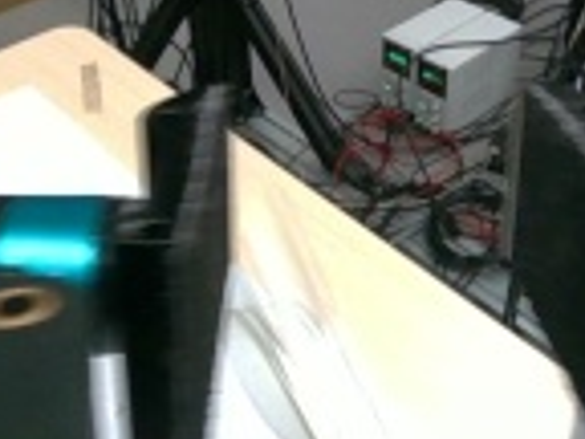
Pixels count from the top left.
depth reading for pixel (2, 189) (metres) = 0.53
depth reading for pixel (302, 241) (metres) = 0.49
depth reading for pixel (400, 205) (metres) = 1.48
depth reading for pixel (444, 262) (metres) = 1.38
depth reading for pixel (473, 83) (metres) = 1.56
